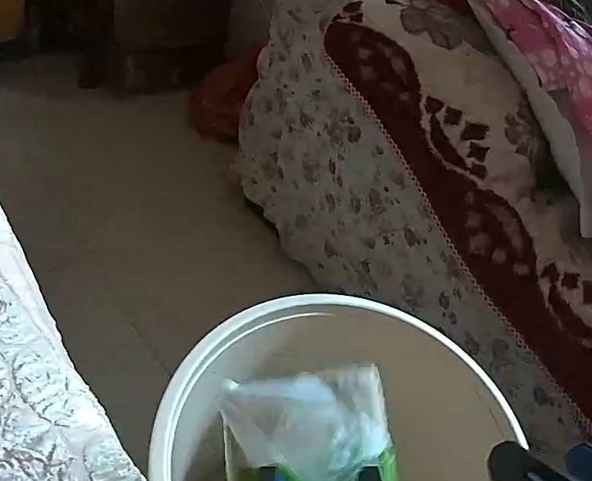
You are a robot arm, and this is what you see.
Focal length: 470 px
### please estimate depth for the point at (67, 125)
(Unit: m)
1.070 m

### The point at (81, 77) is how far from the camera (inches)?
47.9 in

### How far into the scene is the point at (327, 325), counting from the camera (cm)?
34.7 cm

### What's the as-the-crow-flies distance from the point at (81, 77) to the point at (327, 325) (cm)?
121.6 cm

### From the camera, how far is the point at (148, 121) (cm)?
116.2 cm

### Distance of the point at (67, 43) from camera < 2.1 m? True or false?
True

